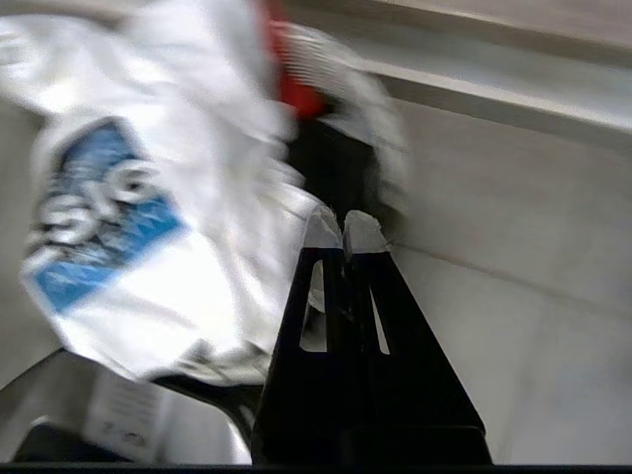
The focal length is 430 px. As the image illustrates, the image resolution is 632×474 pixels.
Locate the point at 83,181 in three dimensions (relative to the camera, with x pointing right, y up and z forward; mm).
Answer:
(-214, 51, 382)

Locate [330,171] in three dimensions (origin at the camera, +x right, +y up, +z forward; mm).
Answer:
(12, 62, 403)

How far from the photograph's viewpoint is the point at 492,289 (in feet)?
2.228

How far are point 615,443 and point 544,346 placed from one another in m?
0.159

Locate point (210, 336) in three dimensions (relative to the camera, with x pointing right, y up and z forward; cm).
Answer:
(-9.0, -8.4, 35.6)

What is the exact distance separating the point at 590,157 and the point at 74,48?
0.702 meters

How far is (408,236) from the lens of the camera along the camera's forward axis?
719mm

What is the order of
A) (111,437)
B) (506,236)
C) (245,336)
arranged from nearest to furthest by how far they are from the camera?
(245,336)
(111,437)
(506,236)

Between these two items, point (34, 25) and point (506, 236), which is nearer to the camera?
point (34, 25)

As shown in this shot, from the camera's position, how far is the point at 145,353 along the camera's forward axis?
0.357 meters

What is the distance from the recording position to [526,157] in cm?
68.5

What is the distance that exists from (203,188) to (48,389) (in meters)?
0.356

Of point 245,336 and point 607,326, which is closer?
point 245,336

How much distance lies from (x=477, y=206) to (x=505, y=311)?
6.74 inches

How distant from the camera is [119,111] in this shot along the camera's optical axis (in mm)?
389

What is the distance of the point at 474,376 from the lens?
0.673 m

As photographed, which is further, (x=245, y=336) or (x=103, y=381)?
(x=103, y=381)

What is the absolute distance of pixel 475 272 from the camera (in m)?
0.687

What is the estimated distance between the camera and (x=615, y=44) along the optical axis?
0.415m

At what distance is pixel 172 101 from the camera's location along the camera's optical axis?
0.367 metres

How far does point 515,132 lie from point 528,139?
0.023m

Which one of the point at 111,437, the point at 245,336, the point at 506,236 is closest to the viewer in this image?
the point at 245,336

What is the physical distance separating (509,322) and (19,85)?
0.699 m
